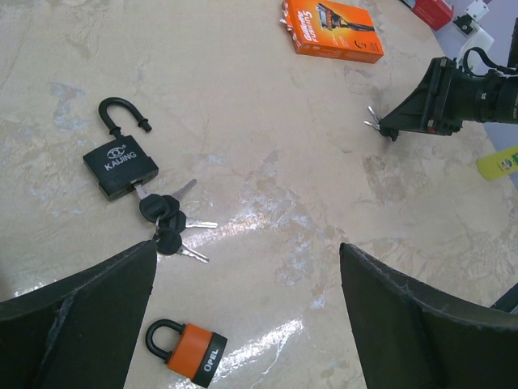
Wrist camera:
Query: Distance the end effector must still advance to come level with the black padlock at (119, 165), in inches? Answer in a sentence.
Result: Along the tool axis, the black padlock at (119, 165) sits beyond the tool tip by 5.7 in.
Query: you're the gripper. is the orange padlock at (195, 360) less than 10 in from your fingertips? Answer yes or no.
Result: Yes
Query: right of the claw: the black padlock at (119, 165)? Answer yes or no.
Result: No
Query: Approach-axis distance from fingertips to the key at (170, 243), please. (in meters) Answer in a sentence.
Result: The along-axis distance from the fingertips to the key at (170, 243) works out to 0.098 m.
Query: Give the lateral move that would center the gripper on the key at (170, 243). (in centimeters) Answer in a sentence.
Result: Measured sideways from the fingers, the position of the key at (170, 243) is 8.6 cm left.
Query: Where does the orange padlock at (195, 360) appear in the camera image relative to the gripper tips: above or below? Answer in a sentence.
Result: The orange padlock at (195, 360) appears below the gripper tips in the camera image.
